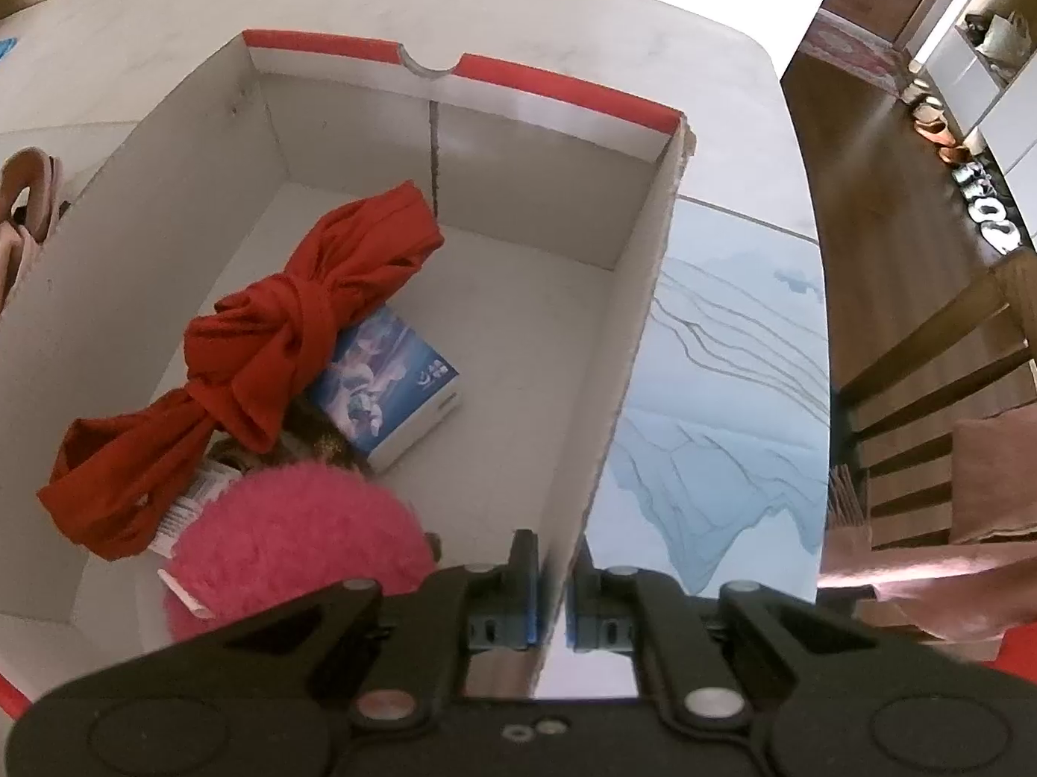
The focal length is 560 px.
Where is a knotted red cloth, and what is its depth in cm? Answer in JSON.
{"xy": [267, 361], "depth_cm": 15.9}
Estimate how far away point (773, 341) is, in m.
0.274
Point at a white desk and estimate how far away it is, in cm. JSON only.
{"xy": [536, 3], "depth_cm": 32.7}
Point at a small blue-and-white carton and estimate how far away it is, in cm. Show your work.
Pixel: (394, 391)
Opposite edges: (338, 429), (428, 343)
Span in the image = sqrt((428 - 338)^2 + (429 - 343)^2) = 124 px
True span ≈ 4.4 cm
Depth = focal length * true span / span in the image = 560 * 4.4 / 124 = 19.9 cm
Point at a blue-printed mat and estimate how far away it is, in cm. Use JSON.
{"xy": [722, 383], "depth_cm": 26.0}
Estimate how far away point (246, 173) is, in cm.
20.3
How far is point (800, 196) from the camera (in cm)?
31.6
